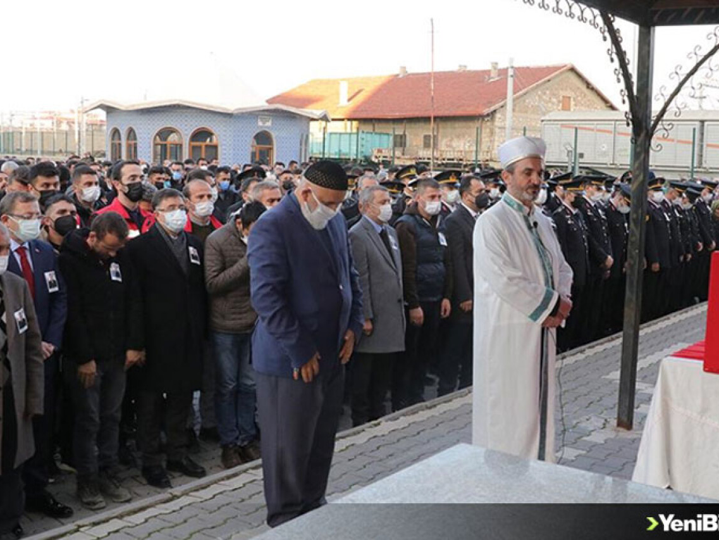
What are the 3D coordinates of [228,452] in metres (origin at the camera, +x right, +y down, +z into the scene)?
(-0.95, 1.33, 6.20)

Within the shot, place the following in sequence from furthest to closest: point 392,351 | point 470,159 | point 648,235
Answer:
point 470,159 > point 648,235 > point 392,351

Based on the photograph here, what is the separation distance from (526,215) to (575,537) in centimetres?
339

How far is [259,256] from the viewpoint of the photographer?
4298 mm

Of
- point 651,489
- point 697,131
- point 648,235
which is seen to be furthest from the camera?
point 697,131

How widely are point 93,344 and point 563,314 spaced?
2954 millimetres

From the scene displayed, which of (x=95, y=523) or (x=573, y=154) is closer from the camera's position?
(x=95, y=523)

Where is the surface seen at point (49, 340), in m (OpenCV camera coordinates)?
(-1.93, 0.44, 5.30)

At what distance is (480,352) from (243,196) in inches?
169

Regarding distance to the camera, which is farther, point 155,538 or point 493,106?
point 493,106

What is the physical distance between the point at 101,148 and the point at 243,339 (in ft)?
163

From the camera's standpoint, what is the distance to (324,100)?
5288 centimetres

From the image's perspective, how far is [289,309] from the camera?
4298 millimetres

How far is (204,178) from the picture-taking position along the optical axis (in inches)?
338

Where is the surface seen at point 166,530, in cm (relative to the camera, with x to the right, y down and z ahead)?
(-108, 146, 476)

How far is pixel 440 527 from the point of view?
5.84 ft

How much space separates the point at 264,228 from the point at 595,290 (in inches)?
297

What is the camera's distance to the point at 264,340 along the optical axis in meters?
4.41

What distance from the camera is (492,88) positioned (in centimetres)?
4551

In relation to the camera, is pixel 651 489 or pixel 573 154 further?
pixel 573 154

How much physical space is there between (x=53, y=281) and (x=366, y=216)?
9.34ft

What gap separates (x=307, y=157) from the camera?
3701 centimetres

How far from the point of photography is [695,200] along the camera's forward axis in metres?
14.1
